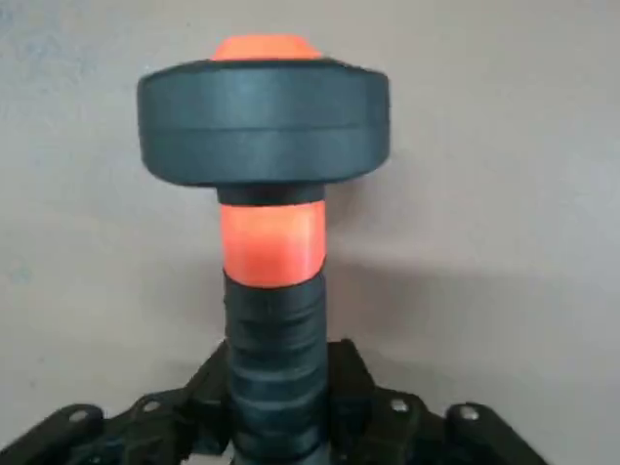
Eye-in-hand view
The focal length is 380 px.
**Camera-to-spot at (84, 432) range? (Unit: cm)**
8.8 cm.

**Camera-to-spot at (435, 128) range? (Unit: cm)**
17.3 cm.

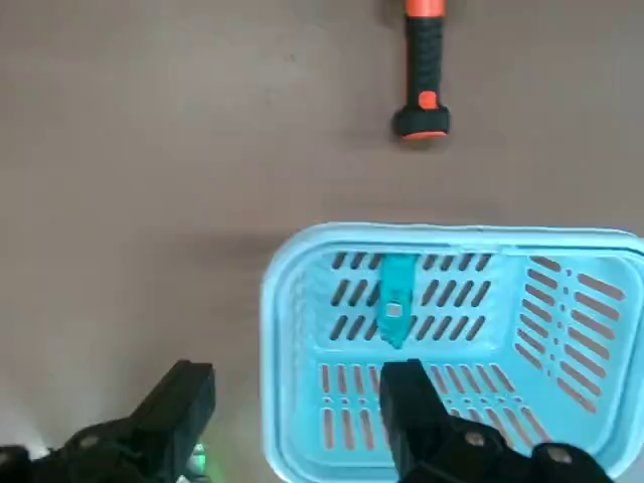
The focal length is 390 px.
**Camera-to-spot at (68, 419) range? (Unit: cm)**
50.5 cm.

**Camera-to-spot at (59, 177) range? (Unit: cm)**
42.8 cm.

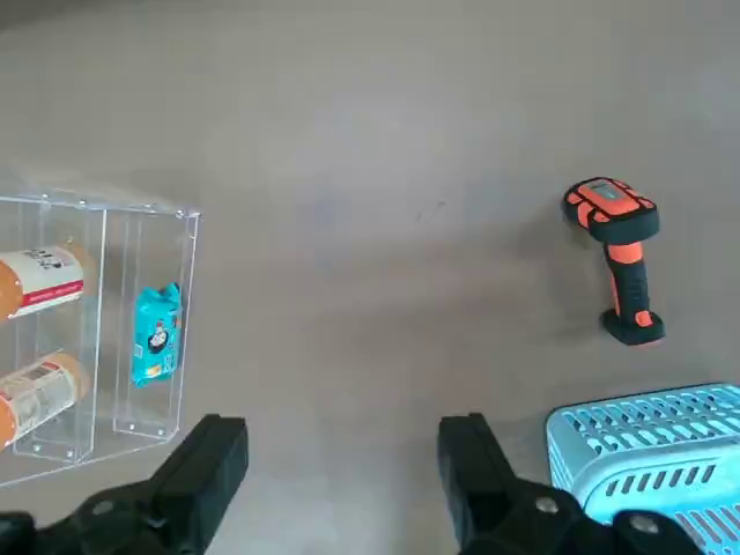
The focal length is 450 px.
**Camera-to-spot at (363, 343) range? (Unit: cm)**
59.5 cm.

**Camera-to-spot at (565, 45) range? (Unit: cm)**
51.9 cm.

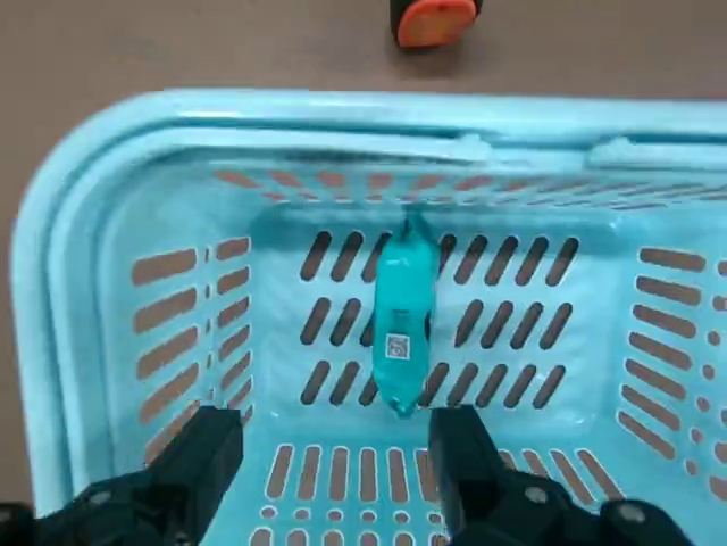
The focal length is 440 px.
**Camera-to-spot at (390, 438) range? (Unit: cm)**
32.2 cm.

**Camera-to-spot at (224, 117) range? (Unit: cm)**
12.5 cm.

